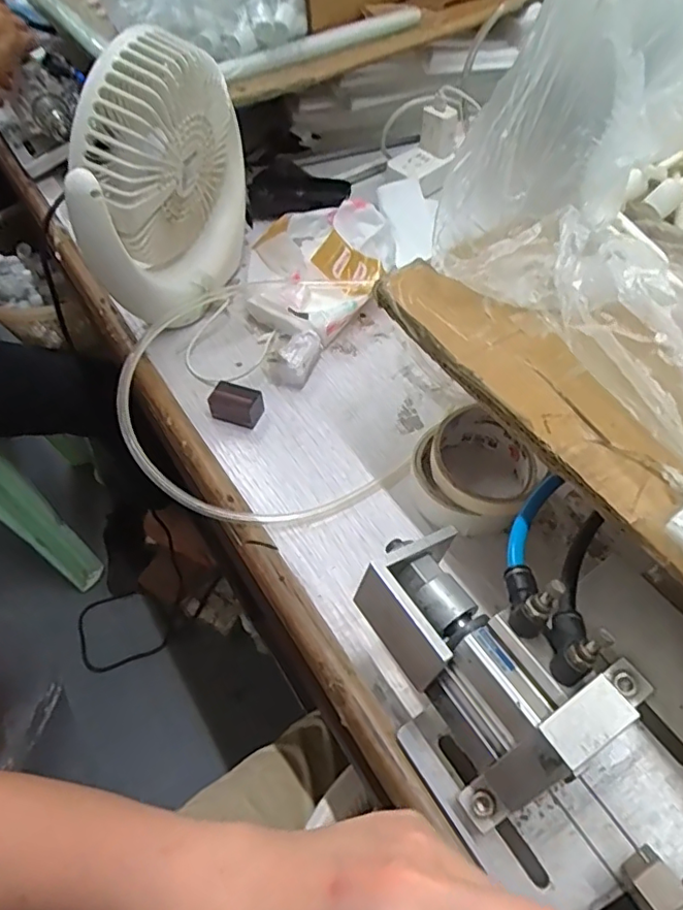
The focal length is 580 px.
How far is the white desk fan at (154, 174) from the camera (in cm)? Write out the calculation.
Edge pixels: (152, 25), (150, 324)
True size ~ 25.3 cm
Apparent size = sqrt((152 - 150)**2 + (324 - 25)**2) = 299 px
Distance from the camera = focal length * true size / apparent size = 580 * 25.3 / 299 = 49.1 cm
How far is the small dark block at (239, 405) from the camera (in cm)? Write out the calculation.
Edge pixels: (208, 396), (263, 413)
True size ~ 4.7 cm
Apparent size = sqrt((263 - 208)**2 + (413 - 396)**2) = 58 px
Distance from the camera = focal length * true size / apparent size = 580 * 4.7 / 58 = 47.0 cm
